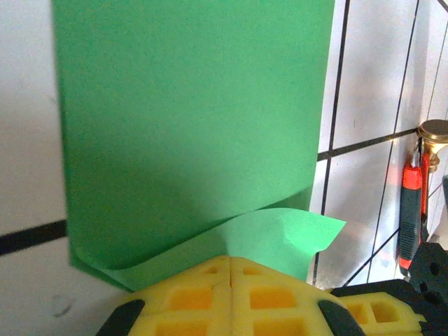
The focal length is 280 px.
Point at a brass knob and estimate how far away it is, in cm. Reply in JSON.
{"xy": [432, 131], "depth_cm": 23.0}
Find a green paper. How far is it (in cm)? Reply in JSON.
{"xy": [192, 97], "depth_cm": 7.2}
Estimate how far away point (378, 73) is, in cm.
15.6
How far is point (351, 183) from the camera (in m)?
0.160
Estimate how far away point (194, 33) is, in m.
0.068
